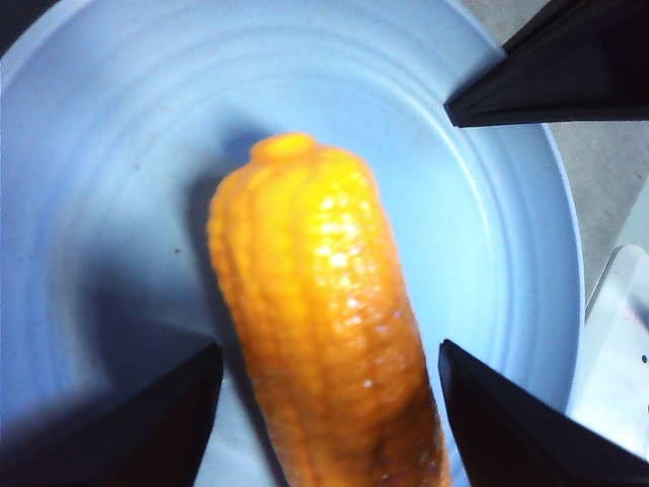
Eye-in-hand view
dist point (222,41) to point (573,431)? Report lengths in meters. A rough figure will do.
0.13 m
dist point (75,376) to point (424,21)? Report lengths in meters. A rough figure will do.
0.15 m
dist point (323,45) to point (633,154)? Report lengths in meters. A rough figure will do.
0.37 m
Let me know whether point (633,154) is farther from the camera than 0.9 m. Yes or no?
No
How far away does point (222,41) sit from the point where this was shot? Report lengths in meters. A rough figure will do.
0.13 m
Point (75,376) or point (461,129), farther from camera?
Point (461,129)
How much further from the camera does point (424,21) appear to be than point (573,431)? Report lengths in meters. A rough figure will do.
0.08 m
